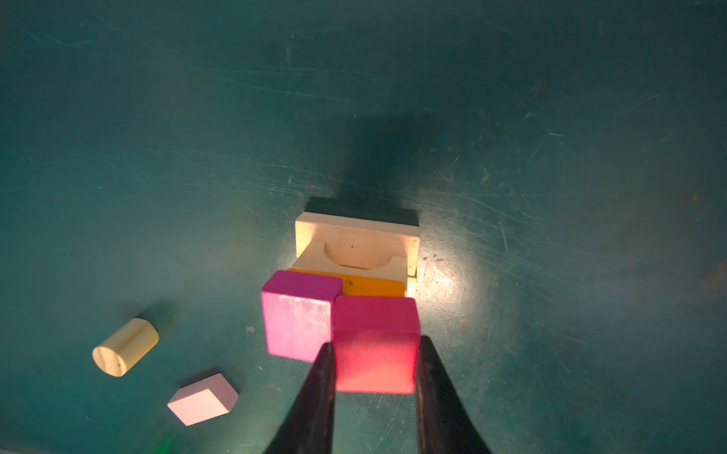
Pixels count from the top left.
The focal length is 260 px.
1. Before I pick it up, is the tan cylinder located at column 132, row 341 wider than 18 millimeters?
yes
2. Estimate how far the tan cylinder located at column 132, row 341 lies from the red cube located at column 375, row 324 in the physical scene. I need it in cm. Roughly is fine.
24 centimeters
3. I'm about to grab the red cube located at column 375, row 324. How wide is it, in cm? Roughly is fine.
3 centimeters
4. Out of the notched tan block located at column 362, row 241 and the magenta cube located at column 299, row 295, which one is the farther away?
the notched tan block
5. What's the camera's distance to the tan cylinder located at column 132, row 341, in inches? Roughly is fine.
8 inches
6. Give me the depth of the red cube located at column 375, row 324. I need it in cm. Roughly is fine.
9 centimeters
